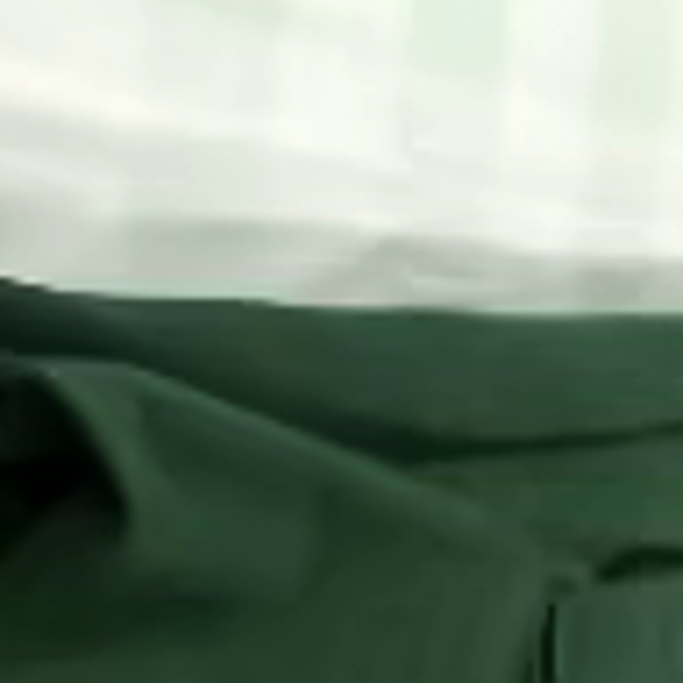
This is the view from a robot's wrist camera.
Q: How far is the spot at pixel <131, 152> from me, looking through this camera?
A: 0.329 m
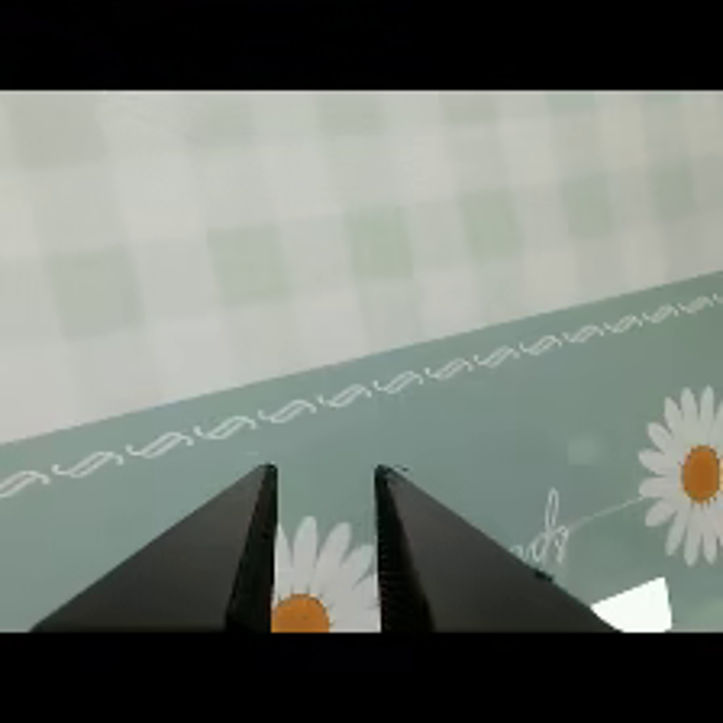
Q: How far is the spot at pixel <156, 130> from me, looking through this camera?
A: 0.379 m
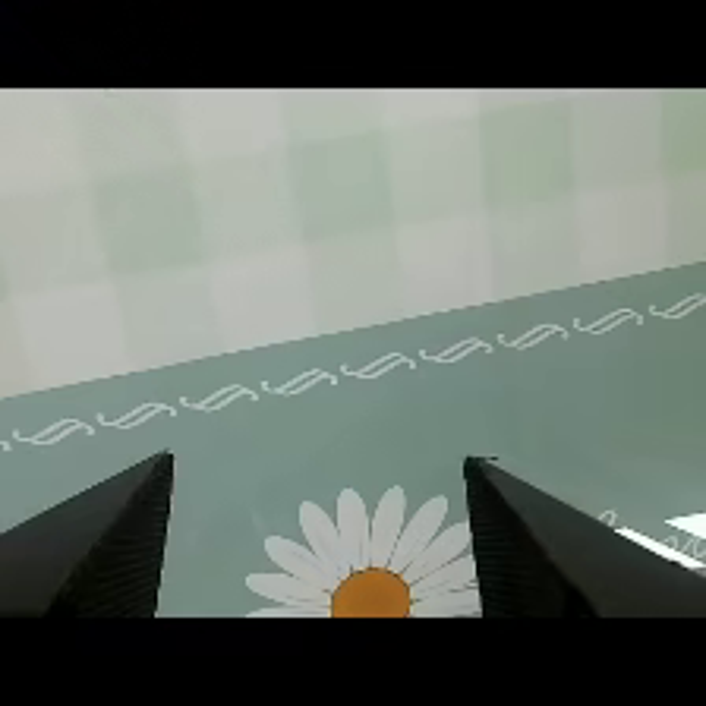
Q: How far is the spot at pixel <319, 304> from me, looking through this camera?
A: 0.316 m
